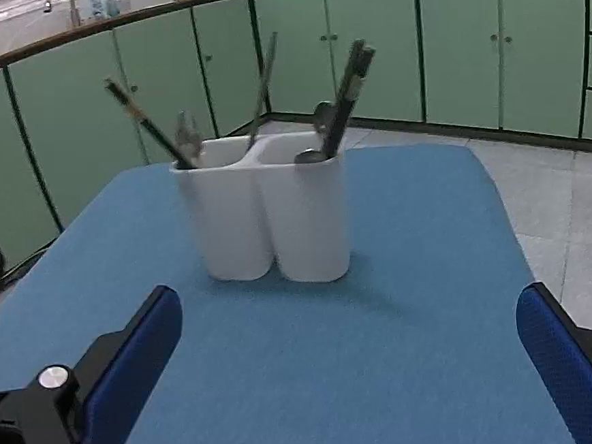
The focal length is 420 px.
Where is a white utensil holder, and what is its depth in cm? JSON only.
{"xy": [221, 197], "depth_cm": 34.3}
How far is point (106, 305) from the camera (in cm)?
35.6
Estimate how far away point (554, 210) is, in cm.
128.6
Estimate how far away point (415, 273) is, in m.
0.371
